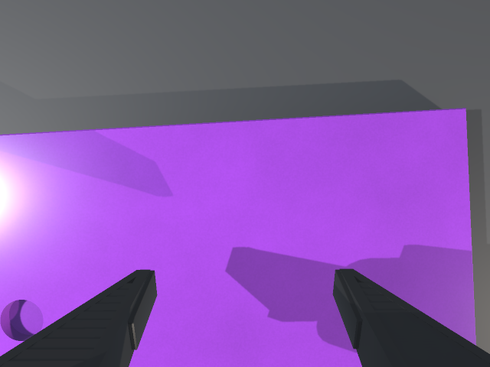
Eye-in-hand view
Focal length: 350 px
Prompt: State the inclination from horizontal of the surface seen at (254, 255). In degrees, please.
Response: 0

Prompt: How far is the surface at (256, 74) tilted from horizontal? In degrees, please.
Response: 0

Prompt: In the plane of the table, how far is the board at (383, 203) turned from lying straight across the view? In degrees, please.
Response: 4

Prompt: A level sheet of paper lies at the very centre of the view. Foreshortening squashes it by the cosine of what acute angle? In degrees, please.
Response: 3

